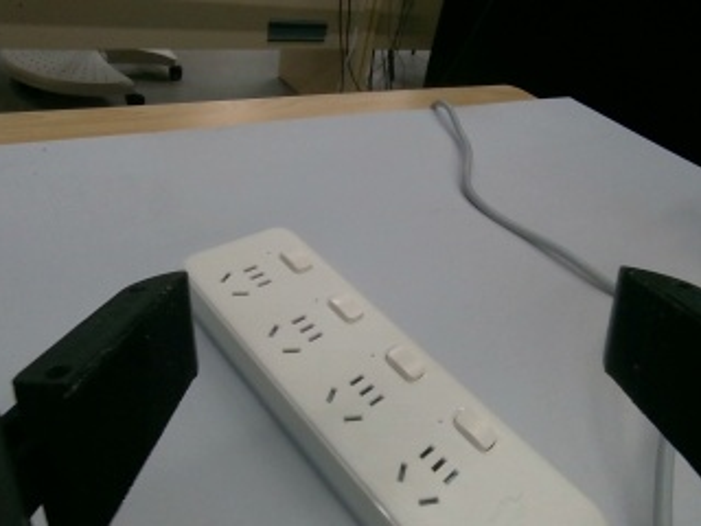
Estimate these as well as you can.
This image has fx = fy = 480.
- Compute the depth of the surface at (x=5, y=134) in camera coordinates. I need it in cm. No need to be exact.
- approx. 38 cm
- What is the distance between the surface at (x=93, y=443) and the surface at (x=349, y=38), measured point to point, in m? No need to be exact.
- approx. 1.78 m
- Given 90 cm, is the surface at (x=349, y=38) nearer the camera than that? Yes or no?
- no
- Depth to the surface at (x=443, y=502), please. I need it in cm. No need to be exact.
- approx. 18 cm
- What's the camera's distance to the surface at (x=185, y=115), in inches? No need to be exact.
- approx. 18 in
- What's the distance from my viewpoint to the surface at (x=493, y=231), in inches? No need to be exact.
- approx. 15 in
